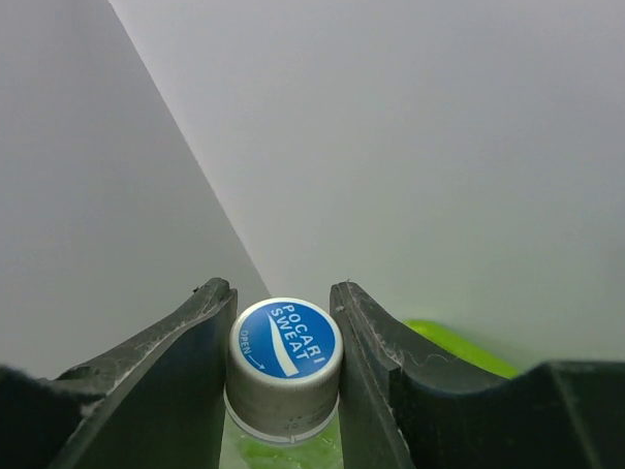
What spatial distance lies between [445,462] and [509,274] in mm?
343

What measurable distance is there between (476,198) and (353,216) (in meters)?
0.132

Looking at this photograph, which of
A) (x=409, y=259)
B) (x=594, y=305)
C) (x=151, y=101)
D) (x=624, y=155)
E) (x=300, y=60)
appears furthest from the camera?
(x=151, y=101)

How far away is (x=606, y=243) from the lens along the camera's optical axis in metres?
0.303

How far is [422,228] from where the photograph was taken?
40.2cm

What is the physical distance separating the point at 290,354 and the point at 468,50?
0.876 feet

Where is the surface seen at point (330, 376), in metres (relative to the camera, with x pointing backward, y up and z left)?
(-0.109, -0.035, -0.004)

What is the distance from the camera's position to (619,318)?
1.062ft

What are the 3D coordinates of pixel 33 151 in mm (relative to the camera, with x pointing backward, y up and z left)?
(-423, 82, 273)

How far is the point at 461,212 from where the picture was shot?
36.6cm

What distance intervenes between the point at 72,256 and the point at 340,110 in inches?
12.02

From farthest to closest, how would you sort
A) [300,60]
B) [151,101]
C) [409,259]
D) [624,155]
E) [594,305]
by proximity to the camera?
[151,101] > [409,259] > [300,60] > [594,305] > [624,155]

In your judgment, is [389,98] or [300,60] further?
[300,60]

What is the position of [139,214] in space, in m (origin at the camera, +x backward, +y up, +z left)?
(-0.511, 0.023, 0.200)

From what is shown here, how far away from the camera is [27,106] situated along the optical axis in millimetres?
424

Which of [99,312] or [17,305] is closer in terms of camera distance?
[17,305]

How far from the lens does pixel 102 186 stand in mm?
477

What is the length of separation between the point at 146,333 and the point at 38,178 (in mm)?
409

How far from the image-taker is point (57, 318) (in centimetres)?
42.8

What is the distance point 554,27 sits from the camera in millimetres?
264

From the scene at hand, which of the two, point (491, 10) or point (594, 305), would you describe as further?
point (594, 305)

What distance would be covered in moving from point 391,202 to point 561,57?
177mm

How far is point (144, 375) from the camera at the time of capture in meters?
0.070
